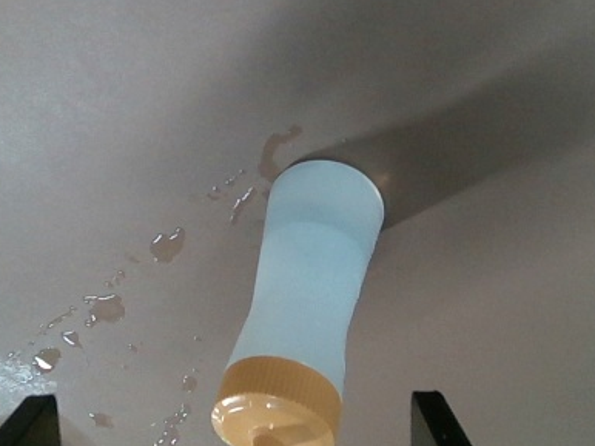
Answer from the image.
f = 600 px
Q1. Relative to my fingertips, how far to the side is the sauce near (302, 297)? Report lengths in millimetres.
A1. Close to 24 millimetres to the right.

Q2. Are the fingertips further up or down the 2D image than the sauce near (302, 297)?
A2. The fingertips are further down in the 2D image.

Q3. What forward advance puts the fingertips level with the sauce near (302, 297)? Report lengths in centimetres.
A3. That'd be 11.5 centimetres.

